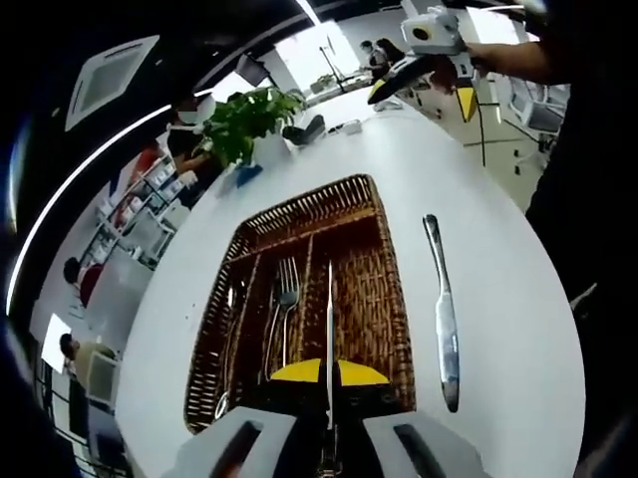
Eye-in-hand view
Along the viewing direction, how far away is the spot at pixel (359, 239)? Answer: 25.5 cm.
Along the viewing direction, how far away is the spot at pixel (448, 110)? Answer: 195.4 cm.
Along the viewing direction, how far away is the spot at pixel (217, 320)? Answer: 26.7 cm.
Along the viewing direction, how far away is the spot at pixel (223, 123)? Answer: 50.5 cm.
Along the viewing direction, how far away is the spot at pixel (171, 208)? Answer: 203.5 cm.
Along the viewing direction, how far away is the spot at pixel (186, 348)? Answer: 31.0 cm.
